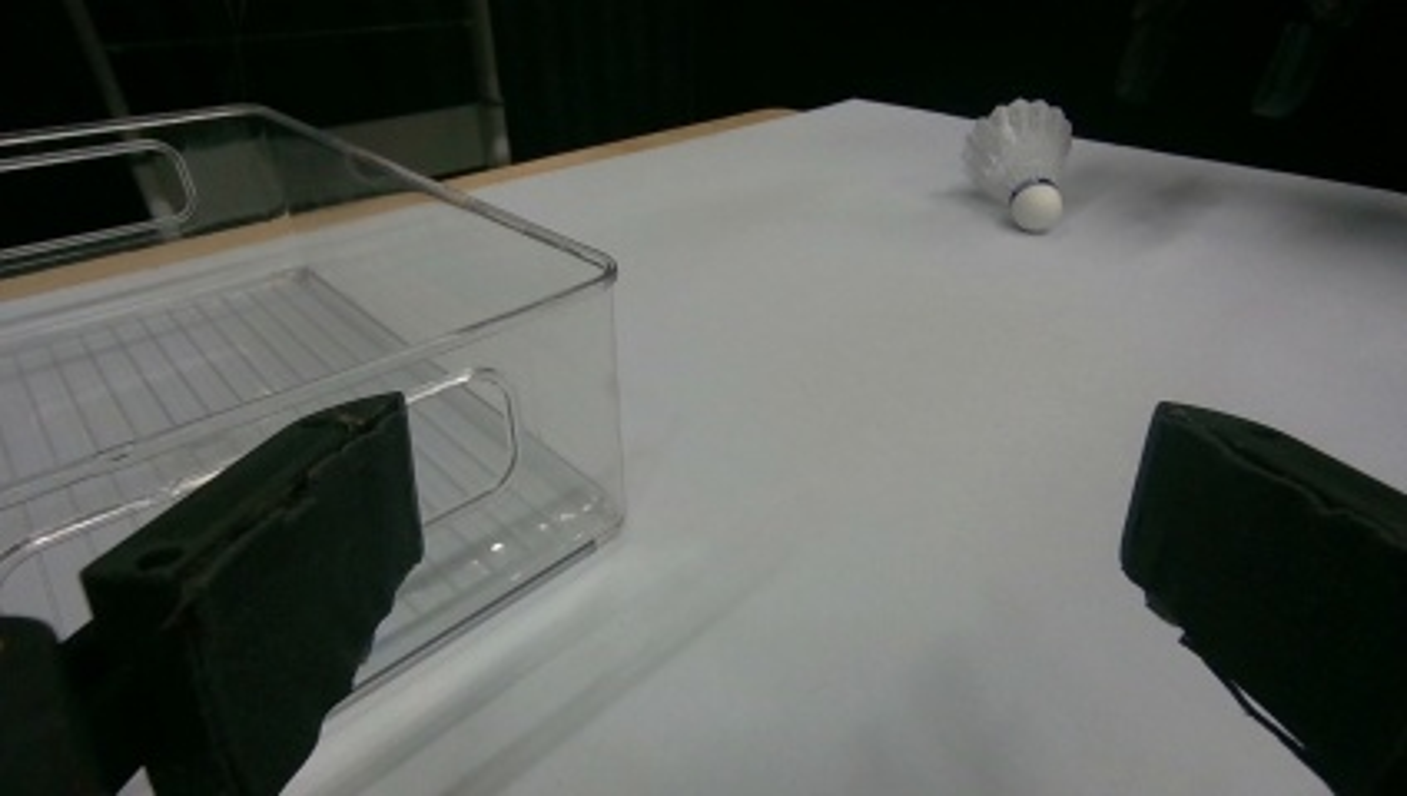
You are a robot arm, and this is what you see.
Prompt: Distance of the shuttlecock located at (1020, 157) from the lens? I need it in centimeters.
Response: 41.4 centimeters from the camera.

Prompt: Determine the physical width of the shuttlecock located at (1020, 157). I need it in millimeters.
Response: About 61 millimeters.

